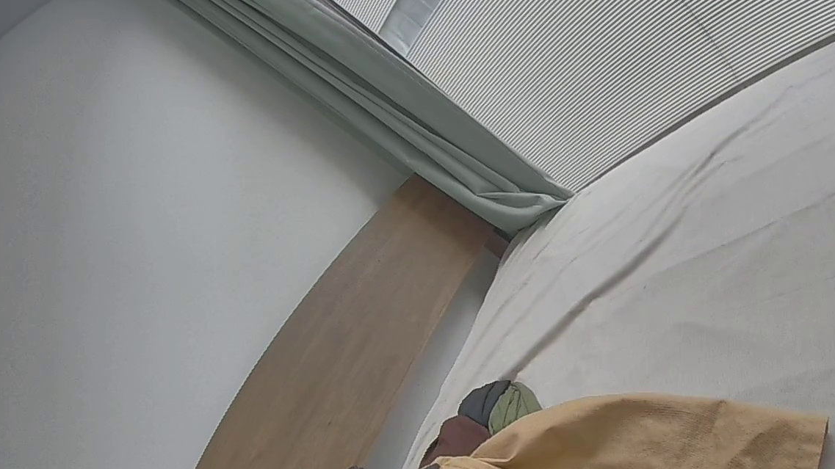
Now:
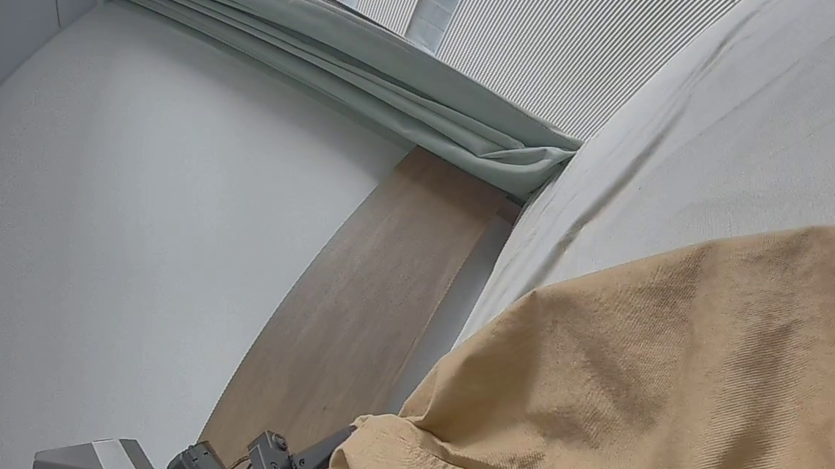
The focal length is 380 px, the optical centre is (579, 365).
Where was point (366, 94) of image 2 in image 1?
[375, 118]
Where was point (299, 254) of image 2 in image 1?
[302, 272]
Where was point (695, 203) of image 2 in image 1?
[691, 323]
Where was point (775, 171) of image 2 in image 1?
[746, 321]
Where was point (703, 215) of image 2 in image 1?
[697, 336]
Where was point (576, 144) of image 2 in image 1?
[566, 195]
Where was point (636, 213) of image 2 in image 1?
[642, 309]
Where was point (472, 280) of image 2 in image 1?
[460, 308]
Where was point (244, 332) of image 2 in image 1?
[250, 345]
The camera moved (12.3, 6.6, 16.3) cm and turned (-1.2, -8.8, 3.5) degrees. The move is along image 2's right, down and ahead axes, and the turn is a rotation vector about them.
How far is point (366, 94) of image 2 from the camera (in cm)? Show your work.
Match in image 1: (375, 118)
Lens distortion: too large to triangulate
Depth by eye ≈ 101.0 cm
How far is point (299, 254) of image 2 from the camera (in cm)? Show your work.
Match in image 1: (302, 272)
Lens distortion: too large to triangulate
Depth by eye ≈ 94.2 cm
